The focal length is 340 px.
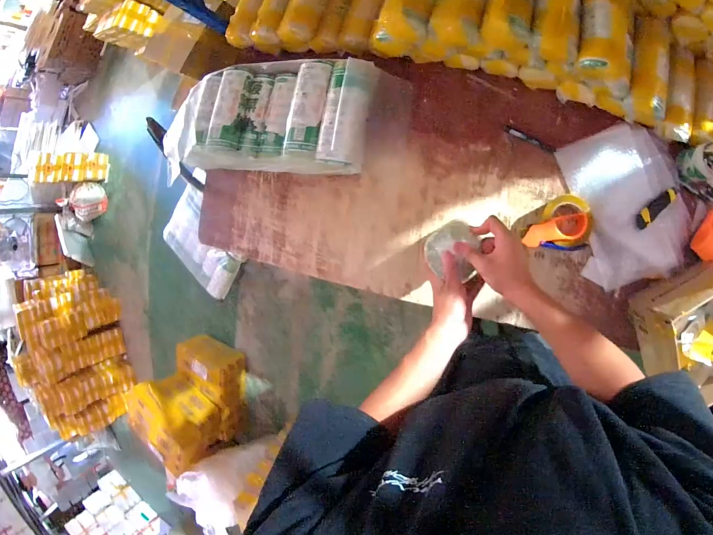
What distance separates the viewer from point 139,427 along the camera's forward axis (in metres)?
1.55

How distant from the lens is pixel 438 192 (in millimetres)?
778

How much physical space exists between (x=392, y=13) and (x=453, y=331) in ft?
1.92

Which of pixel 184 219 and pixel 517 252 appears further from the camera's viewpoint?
pixel 184 219

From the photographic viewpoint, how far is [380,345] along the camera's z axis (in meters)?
1.65

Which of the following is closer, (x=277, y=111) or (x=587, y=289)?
(x=587, y=289)

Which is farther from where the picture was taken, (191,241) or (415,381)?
(191,241)

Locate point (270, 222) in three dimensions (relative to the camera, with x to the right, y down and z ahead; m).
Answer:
(-0.244, -0.124, 0.934)

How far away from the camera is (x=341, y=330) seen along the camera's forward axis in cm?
182.8

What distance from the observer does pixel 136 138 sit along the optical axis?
2.15 m

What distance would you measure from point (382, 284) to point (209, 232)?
591mm

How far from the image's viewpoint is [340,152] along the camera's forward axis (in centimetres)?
68.3

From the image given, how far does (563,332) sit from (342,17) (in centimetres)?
84.4

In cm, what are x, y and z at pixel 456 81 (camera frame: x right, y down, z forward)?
(22.7, -46.0, 72.2)

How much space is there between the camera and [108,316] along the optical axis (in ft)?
7.74

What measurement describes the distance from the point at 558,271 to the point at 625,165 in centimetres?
30.5

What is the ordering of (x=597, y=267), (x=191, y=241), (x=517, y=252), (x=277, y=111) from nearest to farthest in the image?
(x=517, y=252), (x=597, y=267), (x=277, y=111), (x=191, y=241)

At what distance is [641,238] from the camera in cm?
58.1

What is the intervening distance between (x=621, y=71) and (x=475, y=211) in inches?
17.75

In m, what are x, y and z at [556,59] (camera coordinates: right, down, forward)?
(0.362, -0.407, 0.481)

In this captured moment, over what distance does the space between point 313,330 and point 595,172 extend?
1.63 meters

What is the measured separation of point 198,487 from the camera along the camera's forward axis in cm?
135.1

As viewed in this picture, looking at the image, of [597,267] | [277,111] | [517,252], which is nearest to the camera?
[517,252]
